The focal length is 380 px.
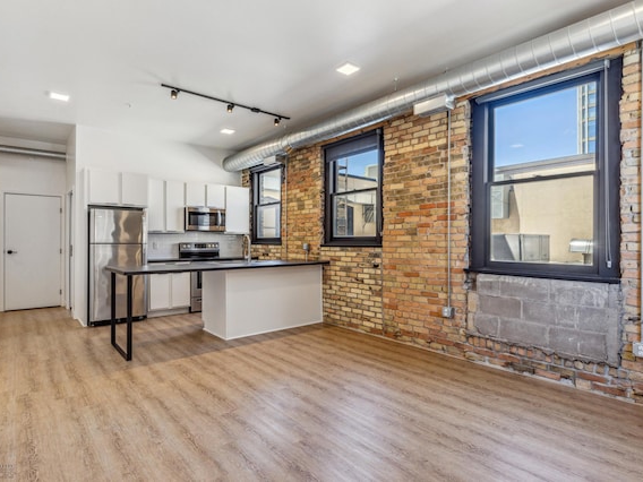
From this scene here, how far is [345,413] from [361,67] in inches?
121

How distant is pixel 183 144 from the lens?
657 centimetres

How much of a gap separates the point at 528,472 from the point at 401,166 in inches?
127

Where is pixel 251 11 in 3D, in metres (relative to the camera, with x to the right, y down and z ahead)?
(-0.52, -1.69, 2.78)

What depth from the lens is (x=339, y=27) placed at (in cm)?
301

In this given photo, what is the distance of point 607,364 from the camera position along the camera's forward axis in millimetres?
2983

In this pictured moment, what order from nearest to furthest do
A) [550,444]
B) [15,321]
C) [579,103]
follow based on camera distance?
[550,444] → [579,103] → [15,321]

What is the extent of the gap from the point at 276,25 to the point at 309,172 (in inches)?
113

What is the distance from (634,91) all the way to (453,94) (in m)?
1.29

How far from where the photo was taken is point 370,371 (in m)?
3.48

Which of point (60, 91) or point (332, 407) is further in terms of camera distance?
point (60, 91)

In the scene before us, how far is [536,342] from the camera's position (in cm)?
336

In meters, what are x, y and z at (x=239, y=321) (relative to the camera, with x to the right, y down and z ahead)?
(-1.01, 1.00, 4.62)

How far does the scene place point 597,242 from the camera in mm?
3104

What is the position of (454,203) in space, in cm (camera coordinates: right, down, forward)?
(136, -39, 393)

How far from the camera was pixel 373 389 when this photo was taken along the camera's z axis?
307 centimetres

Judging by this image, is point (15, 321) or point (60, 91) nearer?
point (60, 91)

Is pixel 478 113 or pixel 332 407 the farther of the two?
pixel 478 113

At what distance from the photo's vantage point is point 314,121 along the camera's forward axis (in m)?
5.42

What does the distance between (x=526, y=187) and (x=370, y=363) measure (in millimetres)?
2224

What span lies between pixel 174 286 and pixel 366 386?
3950 millimetres

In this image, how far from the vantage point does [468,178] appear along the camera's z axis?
12.6 ft

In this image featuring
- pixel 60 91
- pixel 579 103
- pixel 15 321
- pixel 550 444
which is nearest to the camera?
pixel 550 444
